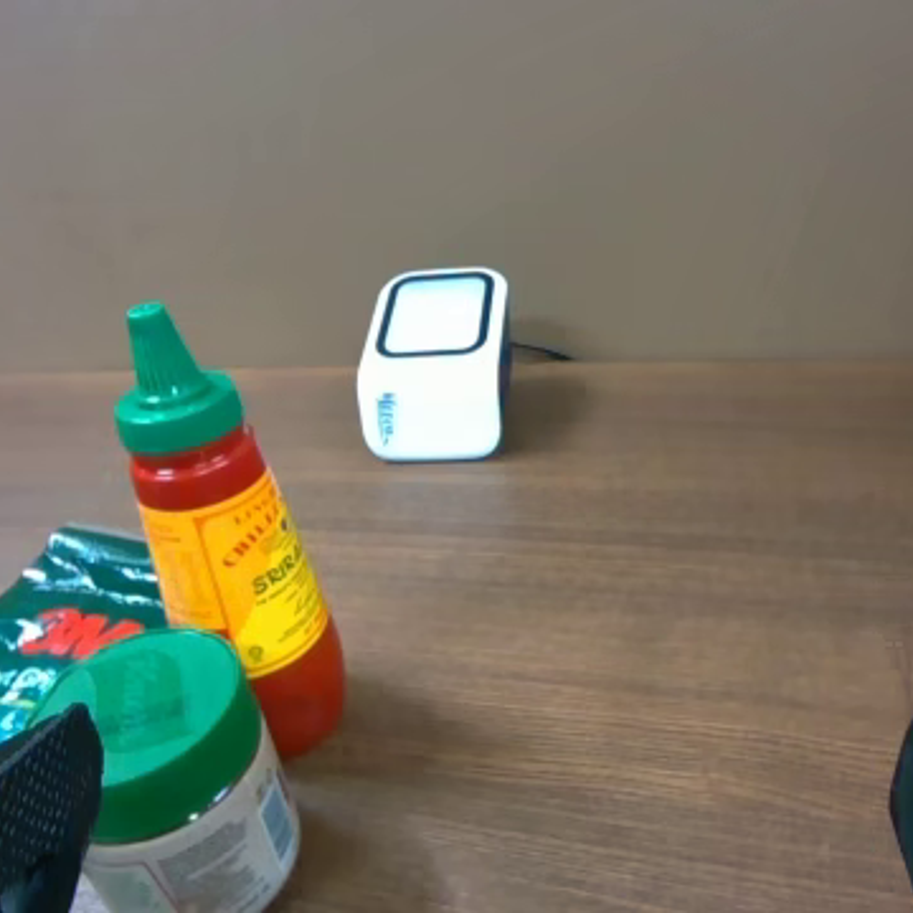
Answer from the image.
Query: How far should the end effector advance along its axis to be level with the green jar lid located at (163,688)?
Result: I'd say 11.5 cm.
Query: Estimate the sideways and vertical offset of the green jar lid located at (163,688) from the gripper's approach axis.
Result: Go 9.7 cm to the left and 8.9 cm down.
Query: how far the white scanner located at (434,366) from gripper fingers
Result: Distance is 42.5 cm.
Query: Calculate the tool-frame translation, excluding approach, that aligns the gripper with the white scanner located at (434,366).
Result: To line the gripper up with the white scanner located at (434,366) in its own frame, it should move 4.1 cm to the left and 9.1 cm down.
